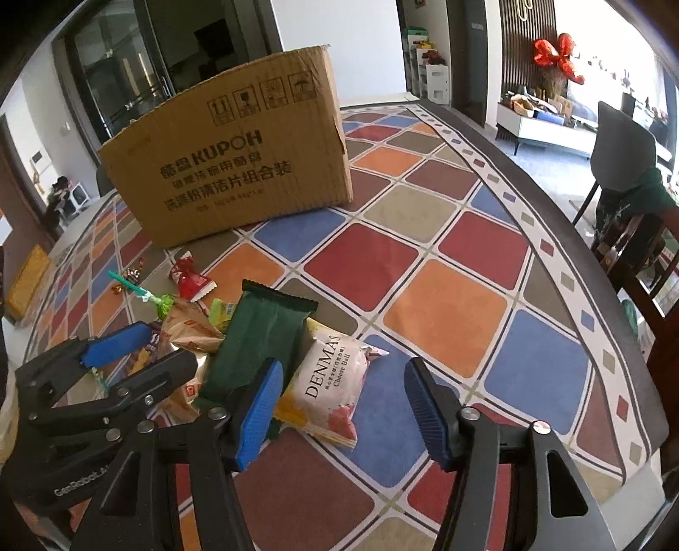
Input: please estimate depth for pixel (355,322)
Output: Around 16.8 cm
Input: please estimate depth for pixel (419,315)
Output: Around 16.3 cm
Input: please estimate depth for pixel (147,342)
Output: Around 14.7 cm
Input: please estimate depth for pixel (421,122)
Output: Around 37.0 cm
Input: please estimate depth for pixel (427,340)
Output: Around 15.2 cm
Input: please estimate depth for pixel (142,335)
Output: Around 14.1 cm
